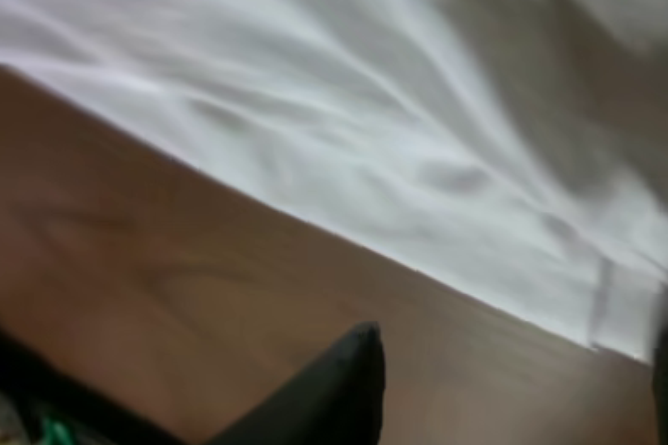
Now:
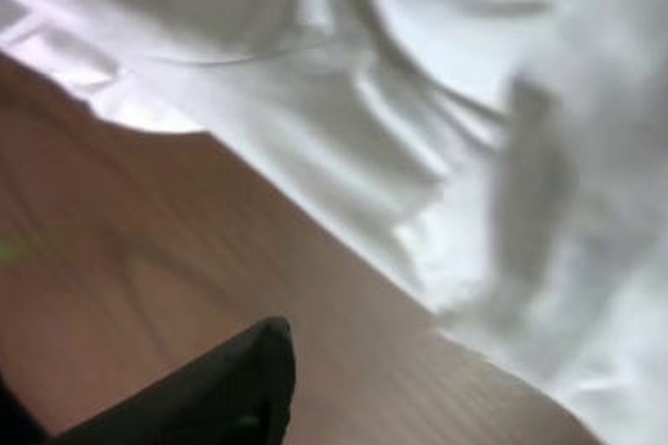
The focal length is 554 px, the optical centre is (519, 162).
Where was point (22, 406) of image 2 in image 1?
[72, 378]
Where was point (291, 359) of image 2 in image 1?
on the gripper
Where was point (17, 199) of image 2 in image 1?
out of view
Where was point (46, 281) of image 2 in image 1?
[21, 273]
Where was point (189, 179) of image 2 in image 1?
[26, 139]
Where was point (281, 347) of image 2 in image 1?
on the gripper
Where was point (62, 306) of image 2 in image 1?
[39, 287]
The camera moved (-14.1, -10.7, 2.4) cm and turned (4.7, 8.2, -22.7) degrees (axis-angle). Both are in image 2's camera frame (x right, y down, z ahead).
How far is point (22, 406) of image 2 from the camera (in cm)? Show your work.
Same point in image 1: (72, 378)
Lens distortion: small
Corrected for the turn = (72, 378) rotated by (-4.7, -8.2, 22.7) degrees = (-161, 225)
Parallax in x = -161 - 22 = -183 px
Pixels from centre = -161 - 519 = -680 px
Depth = (focal length * move right - pixels from centre * move ahead) / parallax = (554 * (-14.1) - (-680) * 2.4) / (-183) = (-7811.4 - (-1632)) / (-183) = -6179.4 / (-183) = 33.8 cm
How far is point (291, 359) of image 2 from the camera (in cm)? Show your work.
Same point in image 1: it moves with the camera, so can't triangulate
Depth by eye: about 9.8 cm
